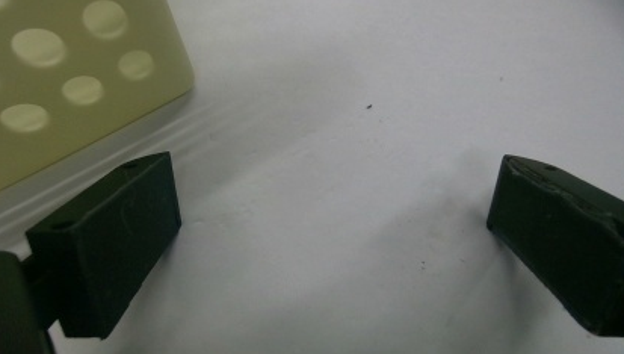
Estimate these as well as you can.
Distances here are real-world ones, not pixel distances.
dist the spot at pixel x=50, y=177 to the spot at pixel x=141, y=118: 3.2 cm.
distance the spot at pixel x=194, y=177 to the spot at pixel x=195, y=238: 1.9 cm.
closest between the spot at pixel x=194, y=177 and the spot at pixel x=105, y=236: The spot at pixel x=105, y=236.
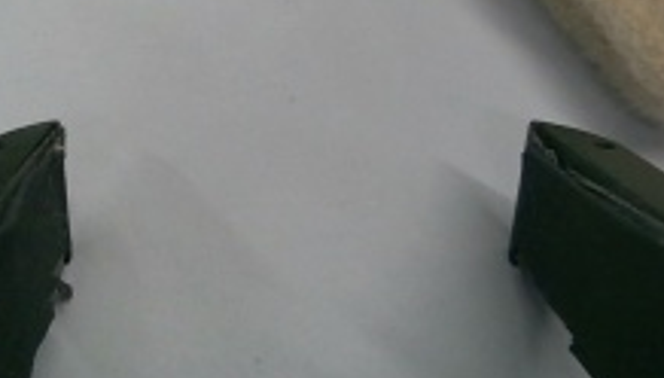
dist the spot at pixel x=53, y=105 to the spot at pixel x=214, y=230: 3.8 cm.
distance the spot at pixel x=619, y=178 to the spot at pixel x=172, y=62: 7.6 cm.
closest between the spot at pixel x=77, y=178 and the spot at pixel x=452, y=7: The spot at pixel x=77, y=178.
